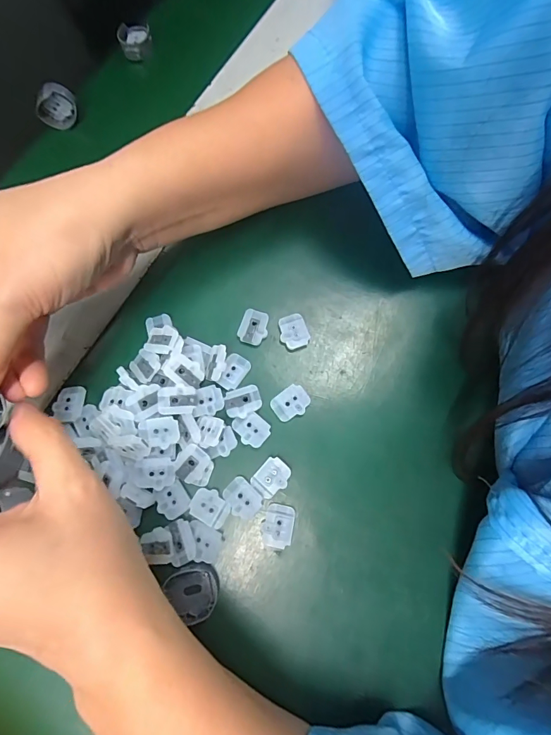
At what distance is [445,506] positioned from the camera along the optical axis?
21.7cm

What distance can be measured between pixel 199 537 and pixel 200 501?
0.018 meters

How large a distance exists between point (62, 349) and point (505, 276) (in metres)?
0.259

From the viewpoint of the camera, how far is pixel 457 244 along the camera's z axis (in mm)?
217

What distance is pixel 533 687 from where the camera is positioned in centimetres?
15.7

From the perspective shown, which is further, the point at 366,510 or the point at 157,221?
the point at 366,510

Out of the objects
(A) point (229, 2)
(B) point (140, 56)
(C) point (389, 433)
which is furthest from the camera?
(A) point (229, 2)

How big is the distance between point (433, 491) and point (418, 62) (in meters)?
0.218

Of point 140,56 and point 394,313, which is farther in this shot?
point 140,56

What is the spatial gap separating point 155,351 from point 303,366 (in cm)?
8.9

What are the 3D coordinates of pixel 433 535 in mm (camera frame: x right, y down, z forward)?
(84, 90, 215)

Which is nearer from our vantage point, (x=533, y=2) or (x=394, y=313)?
(x=533, y=2)

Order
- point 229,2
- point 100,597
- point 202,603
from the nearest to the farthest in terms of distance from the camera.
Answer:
point 100,597 → point 202,603 → point 229,2

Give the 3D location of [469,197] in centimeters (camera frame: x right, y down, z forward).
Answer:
(10.0, -8.8, 20.1)

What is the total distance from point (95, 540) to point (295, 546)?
0.107m

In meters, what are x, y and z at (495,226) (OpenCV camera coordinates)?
(0.119, -0.076, 0.211)

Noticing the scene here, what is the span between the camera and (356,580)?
21.3 cm

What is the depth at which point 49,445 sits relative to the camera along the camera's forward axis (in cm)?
16.8

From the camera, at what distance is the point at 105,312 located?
246 mm

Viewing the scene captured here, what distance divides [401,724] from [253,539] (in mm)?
108

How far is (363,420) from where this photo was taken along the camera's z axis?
0.236 metres

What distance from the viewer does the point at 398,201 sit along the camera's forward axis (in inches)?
7.99

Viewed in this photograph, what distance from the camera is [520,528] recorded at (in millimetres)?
163
